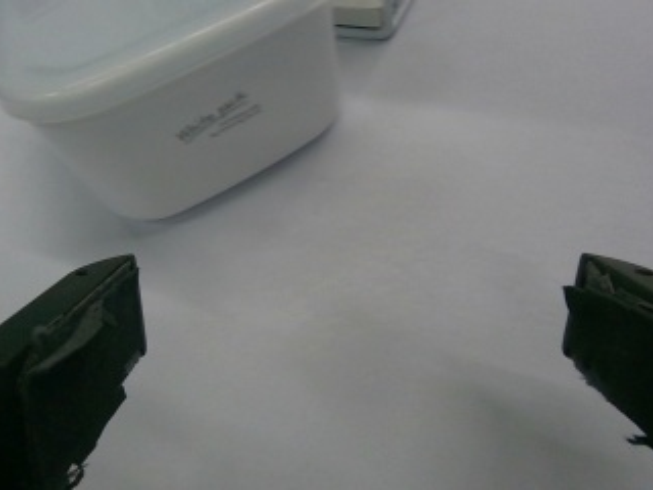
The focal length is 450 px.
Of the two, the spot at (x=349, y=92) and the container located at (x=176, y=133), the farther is the spot at (x=349, y=92).
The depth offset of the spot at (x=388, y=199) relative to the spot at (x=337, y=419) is 0.040 meters.
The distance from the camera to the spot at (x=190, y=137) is 0.146 meters.
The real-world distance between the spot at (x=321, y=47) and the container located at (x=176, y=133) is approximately 0.058 meters.
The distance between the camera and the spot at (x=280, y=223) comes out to 0.166 meters.
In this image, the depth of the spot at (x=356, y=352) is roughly 0.135 meters.
